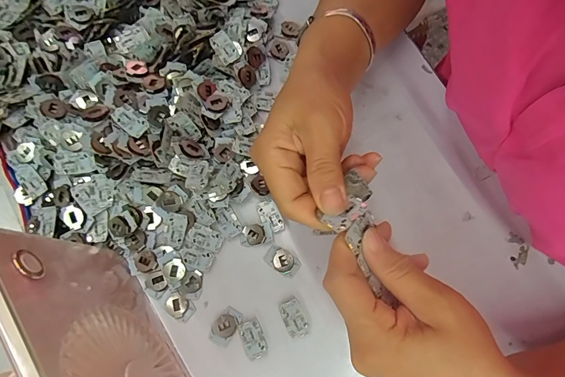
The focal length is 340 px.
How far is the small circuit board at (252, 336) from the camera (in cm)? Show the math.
Edges: (246, 319), (259, 358)
True size ≈ 3.4 cm
Size in the image = √((259 - 246)² + (358 - 319)²) = 41 px
Distance = focal length · true size / size in the image = 340 · 3.4 / 41 = 28.2 cm
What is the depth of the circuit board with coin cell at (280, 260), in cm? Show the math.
Edges: (268, 248), (295, 272)
True size ≈ 3.1 cm
Size in the image = √((295 - 268)² + (272 - 248)²) = 36 px
Distance = focal length · true size / size in the image = 340 · 3.1 / 36 = 29.3 cm
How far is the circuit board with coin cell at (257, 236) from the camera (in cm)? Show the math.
Edges: (242, 234), (273, 234)
True size ≈ 2.7 cm
Size in the image = 273 - 242 = 31 px
Distance = focal length · true size / size in the image = 340 · 2.7 / 31 = 29.6 cm
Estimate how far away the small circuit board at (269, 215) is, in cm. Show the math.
Edges: (262, 201), (278, 233)
True size ≈ 3.2 cm
Size in the image = √((278 - 262)² + (233 - 201)²) = 36 px
Distance = focal length · true size / size in the image = 340 · 3.2 / 36 = 30.2 cm
